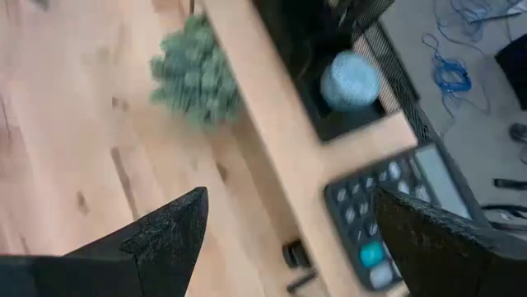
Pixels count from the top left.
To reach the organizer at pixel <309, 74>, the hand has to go right.
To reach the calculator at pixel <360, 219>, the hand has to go right.
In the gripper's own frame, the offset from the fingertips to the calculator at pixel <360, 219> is 8.5 cm to the right, 10.4 cm down and 13.1 cm forward.
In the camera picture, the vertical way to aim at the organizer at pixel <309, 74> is up.
